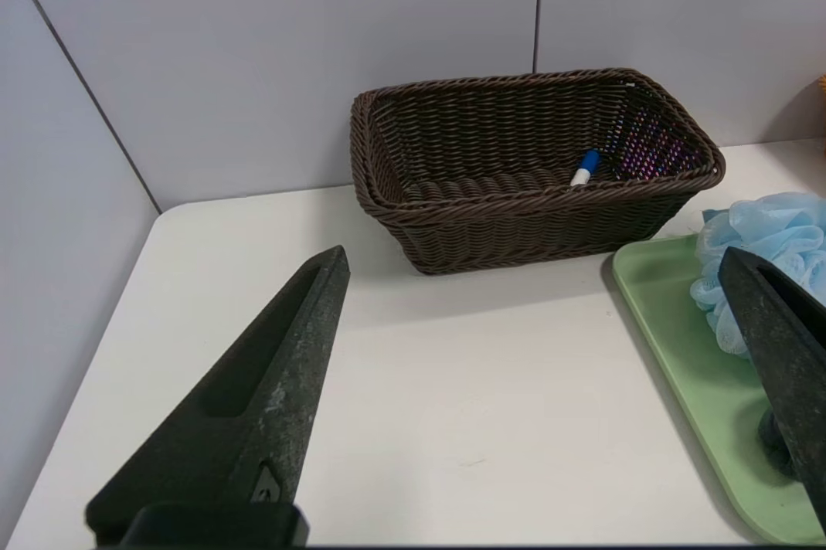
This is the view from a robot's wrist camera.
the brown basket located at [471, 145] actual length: 29.4 cm.
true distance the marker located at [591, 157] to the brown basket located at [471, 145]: 13.0 cm.
